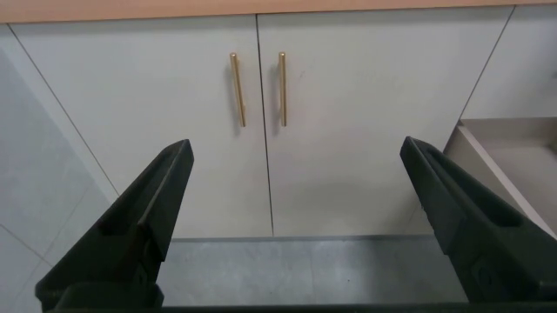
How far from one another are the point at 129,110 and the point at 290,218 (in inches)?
19.13

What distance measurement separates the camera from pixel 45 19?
42.2cm

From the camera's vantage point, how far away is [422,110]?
55.4 cm

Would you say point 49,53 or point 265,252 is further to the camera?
point 265,252

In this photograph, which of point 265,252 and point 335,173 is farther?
point 265,252

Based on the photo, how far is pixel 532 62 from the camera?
0.488m

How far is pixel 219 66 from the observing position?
1.569 ft

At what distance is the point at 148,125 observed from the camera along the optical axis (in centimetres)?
56.2

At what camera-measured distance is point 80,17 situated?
1.376 ft

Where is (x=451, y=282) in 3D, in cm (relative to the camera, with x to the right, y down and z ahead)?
(53.4, 38.1, 86.6)

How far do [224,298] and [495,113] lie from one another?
2.728 ft

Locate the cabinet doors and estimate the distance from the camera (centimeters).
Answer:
[349, 130], 58.3 centimeters

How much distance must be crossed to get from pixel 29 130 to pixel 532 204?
3.472 feet

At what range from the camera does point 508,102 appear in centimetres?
54.5

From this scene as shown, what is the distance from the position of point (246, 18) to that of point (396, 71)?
0.269 m

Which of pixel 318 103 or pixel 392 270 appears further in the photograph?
pixel 392 270

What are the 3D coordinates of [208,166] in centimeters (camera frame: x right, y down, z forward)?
(-15.9, 1.7, 64.5)

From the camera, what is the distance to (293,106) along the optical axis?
0.538 metres
